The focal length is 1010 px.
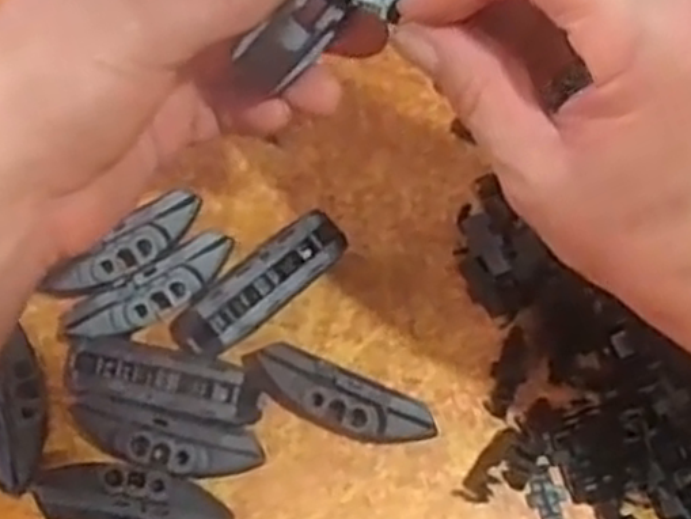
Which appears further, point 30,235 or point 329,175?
point 329,175

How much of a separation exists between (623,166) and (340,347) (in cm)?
17.0

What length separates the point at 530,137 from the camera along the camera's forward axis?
0.268m

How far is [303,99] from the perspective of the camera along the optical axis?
0.308 metres

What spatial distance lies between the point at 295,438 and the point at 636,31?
20.6 cm

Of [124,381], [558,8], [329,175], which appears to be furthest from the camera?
[329,175]

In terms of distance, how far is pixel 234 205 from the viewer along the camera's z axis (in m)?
0.412

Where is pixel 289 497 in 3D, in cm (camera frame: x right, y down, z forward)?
(-2.1, 8.9, 37.4)

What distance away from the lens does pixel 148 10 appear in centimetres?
27.2

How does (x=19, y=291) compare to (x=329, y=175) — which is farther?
(x=329, y=175)

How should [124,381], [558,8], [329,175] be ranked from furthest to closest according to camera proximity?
[329,175]
[124,381]
[558,8]

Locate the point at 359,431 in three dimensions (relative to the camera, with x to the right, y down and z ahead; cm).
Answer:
(0.5, 6.3, 37.1)

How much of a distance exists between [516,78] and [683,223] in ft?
0.188

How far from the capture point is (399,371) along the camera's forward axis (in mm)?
393

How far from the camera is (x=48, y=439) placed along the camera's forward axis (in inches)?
14.50

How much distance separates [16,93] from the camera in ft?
0.852

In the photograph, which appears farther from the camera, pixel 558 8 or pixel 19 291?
pixel 19 291

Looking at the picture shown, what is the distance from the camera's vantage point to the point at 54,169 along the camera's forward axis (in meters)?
0.269

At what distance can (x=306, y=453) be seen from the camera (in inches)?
15.03

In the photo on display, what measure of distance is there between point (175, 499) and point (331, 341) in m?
0.087

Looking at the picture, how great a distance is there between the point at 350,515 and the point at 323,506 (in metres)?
0.011

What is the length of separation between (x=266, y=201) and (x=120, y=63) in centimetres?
15.0

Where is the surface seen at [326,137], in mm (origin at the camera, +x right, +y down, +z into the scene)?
(-8, -51, 424)
